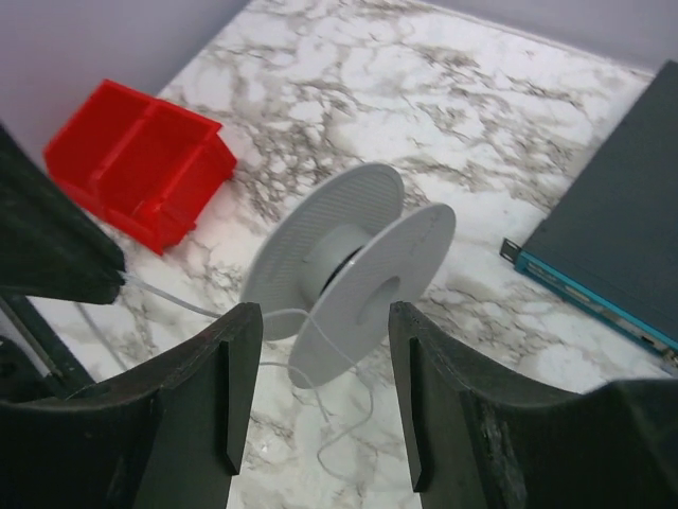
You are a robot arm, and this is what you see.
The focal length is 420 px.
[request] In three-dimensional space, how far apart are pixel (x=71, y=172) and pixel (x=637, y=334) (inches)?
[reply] It's about 29.1 in.
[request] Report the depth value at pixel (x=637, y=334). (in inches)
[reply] Its depth is about 15.0 in.
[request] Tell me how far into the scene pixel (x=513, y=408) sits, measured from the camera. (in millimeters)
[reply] Somewhere near 44 mm.
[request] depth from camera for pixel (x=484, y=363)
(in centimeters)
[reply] Around 8.8 cm.
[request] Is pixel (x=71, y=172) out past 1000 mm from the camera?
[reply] No
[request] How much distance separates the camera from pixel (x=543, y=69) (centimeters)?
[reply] Depth: 54.3 cm.
